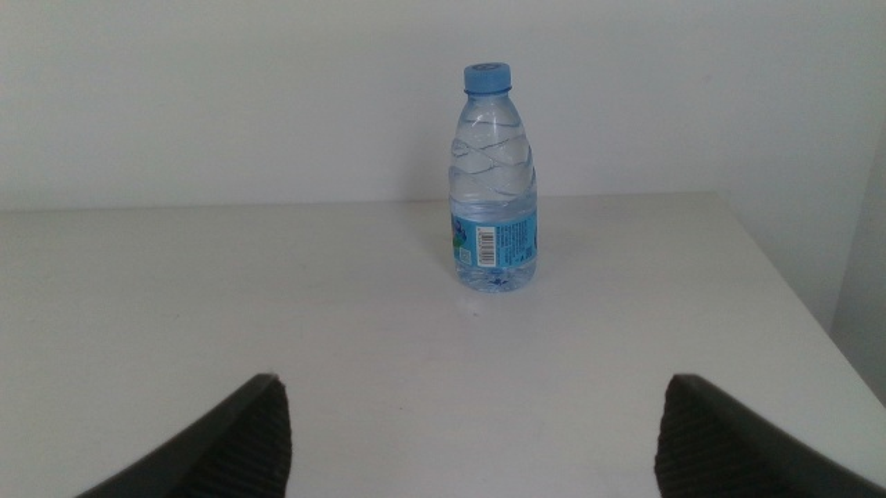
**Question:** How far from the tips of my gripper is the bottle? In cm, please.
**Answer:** 34 cm

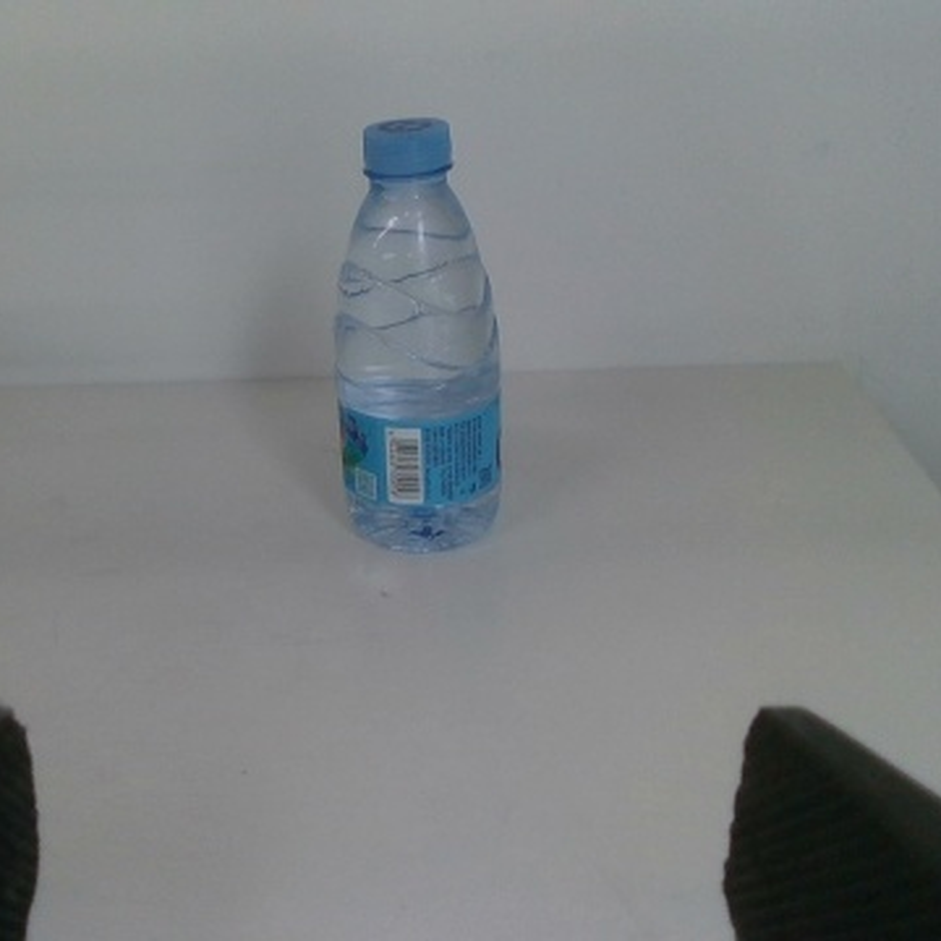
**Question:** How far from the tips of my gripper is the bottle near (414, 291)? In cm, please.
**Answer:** 34 cm

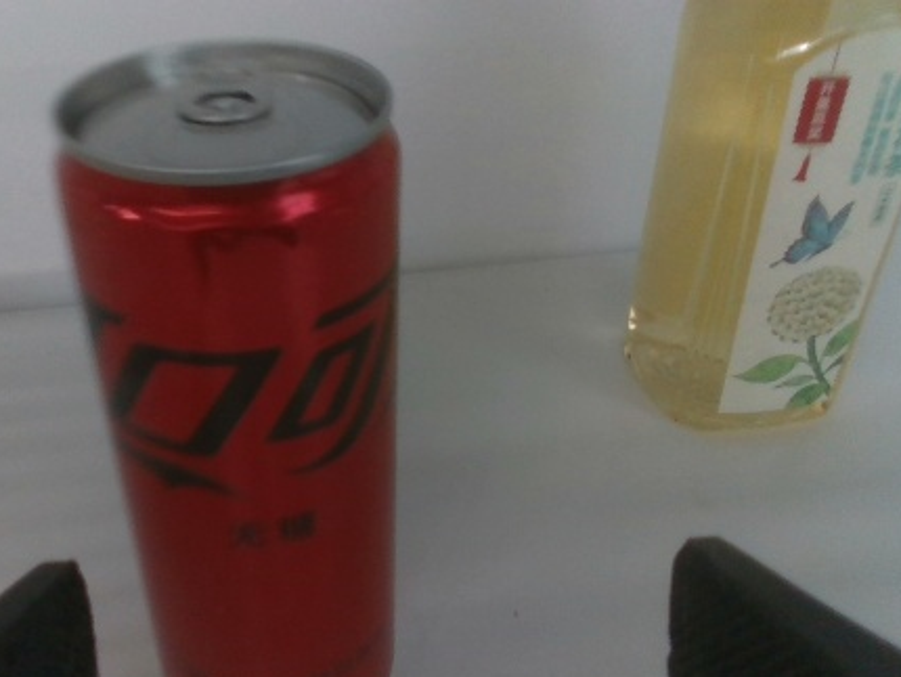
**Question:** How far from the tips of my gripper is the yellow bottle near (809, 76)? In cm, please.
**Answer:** 19 cm

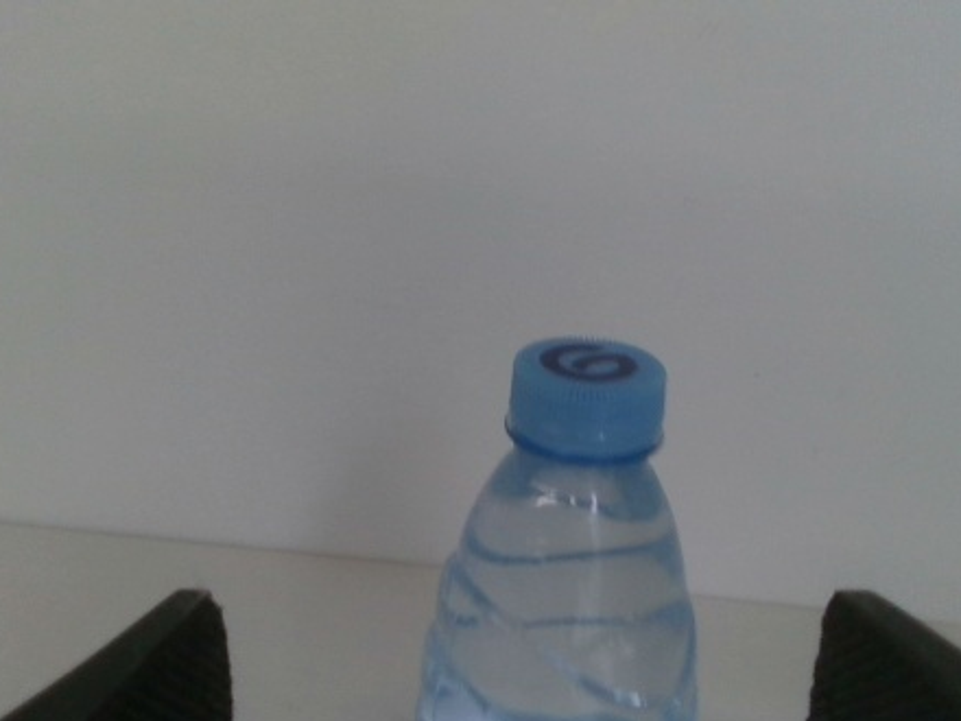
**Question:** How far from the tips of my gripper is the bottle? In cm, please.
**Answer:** 10 cm

